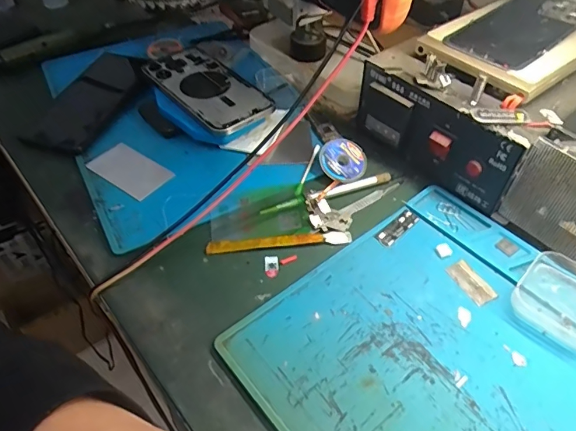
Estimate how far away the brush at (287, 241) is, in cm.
38.0
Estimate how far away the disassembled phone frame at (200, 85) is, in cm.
49.4
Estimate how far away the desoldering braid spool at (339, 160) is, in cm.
43.6
